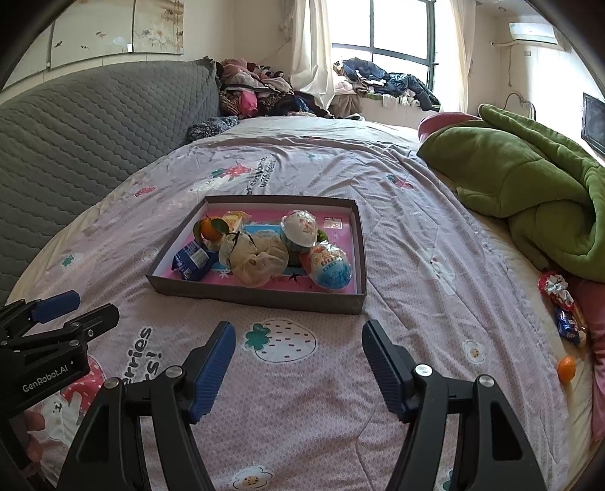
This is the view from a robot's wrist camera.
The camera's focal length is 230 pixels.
Judging from the image, how far is point (297, 365) from point (160, 267) in cm?
24.9 cm
Judging from the image, how far is point (408, 170) from point (180, 218) in cm?
60.9 cm
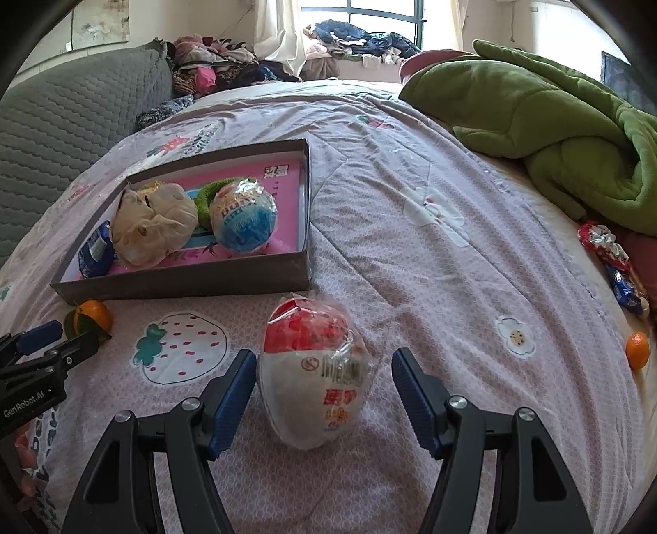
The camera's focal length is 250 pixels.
Judging from the image, how far is point (348, 432) from point (304, 453) in cm?
2.4 cm
Judging from the image, how far is point (218, 388) from point (286, 215) in cm?
17.6 cm
